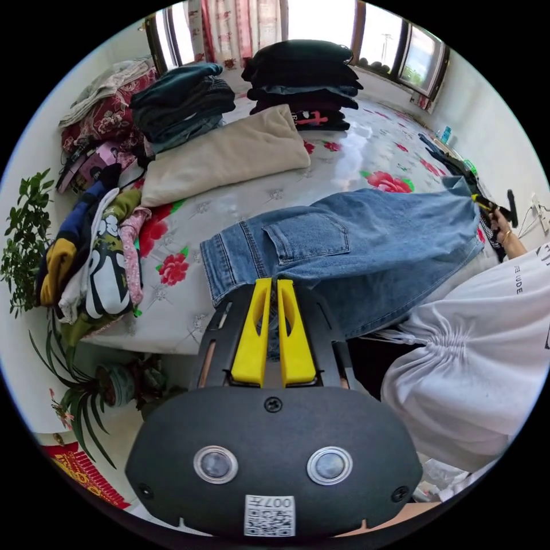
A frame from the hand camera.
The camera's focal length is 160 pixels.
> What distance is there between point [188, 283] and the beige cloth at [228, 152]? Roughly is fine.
The distance is about 41 centimeters.
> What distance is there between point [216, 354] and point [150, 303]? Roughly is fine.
The distance is about 34 centimeters.
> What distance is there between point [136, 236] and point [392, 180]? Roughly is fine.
The distance is about 82 centimeters.
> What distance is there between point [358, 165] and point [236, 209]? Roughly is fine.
The distance is about 44 centimeters.
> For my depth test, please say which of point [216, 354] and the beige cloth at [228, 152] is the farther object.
The beige cloth at [228, 152] sits farther back.
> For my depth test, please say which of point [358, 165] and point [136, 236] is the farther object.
Point [358, 165] is further away.
